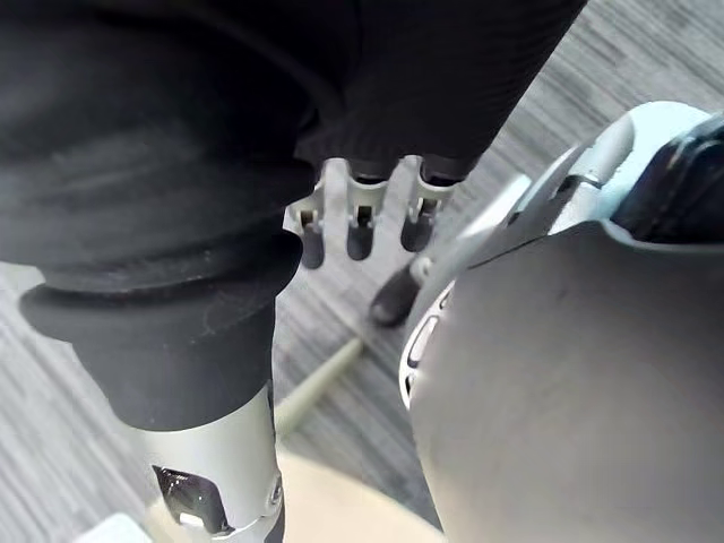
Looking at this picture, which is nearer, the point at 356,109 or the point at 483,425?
the point at 356,109

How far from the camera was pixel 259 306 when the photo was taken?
0.062 m

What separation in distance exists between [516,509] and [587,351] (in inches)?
2.04

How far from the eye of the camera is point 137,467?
828 millimetres

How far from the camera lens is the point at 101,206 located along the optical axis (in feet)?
0.153

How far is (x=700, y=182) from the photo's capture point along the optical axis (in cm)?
8.0

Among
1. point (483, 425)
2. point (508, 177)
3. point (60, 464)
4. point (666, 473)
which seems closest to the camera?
point (666, 473)

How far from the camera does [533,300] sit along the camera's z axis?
0.109 m

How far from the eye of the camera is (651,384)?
7.6 cm

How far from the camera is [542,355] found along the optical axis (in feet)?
0.330

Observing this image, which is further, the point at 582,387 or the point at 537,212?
the point at 537,212

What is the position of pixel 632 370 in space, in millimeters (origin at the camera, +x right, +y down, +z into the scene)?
(65, 19, 80)

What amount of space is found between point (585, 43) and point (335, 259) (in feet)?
1.705

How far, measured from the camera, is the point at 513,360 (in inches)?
4.32

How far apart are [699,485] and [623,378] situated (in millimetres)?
24

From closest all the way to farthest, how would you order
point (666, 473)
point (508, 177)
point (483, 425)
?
point (666, 473) < point (483, 425) < point (508, 177)

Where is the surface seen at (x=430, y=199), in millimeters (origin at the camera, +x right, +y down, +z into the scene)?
(36, -40, 159)

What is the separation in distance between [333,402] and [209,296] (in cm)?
64.0

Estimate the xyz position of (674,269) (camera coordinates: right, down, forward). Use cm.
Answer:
(7.4, -0.4, 7.8)

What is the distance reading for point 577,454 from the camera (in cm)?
8.7

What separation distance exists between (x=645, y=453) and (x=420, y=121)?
90 millimetres

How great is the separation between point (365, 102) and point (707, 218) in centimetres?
8.5

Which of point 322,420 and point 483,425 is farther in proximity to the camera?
point 322,420
